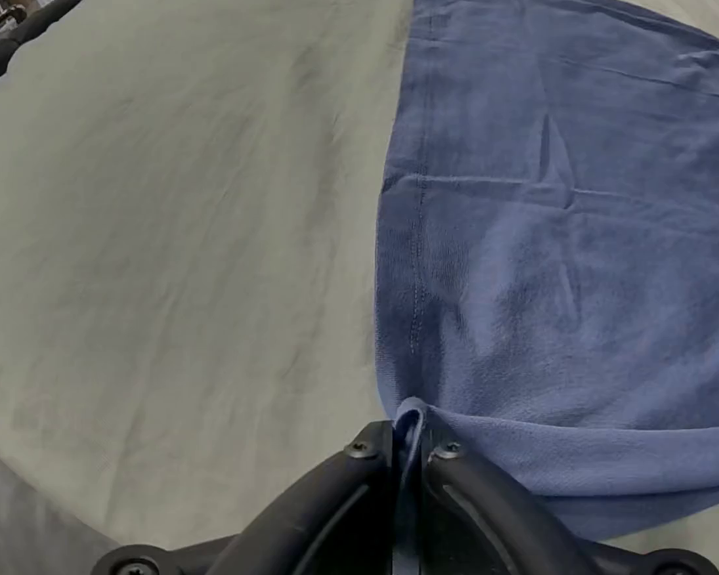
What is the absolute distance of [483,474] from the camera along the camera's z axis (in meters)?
0.07

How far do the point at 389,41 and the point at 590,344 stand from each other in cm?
24.0

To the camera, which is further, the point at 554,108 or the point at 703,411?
the point at 554,108

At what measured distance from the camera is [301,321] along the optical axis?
15.6 centimetres

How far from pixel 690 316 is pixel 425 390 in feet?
0.44

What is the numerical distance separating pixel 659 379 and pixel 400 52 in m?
0.25

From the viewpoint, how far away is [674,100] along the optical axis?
18.9cm

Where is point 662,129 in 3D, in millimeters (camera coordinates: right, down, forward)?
(200, -104, 177)

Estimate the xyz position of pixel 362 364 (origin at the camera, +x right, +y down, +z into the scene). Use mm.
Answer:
(1, 31, 147)

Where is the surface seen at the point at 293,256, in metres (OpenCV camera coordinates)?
(-0.030, -0.014, 0.168)

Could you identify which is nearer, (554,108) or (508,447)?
(508,447)

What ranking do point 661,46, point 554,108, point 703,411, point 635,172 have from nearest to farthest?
point 703,411
point 635,172
point 554,108
point 661,46

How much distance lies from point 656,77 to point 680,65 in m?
0.06

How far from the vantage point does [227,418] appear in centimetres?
14.3

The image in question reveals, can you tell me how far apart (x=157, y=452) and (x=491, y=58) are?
300 millimetres

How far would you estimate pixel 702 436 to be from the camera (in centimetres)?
10.7

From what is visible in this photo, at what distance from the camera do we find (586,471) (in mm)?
114

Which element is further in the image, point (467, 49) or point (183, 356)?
point (467, 49)

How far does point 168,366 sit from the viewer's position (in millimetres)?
154

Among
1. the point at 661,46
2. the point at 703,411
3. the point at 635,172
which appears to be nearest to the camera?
the point at 703,411

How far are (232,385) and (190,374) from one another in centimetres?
2.1

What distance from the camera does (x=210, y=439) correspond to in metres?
0.14

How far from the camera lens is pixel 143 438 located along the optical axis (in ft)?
0.47
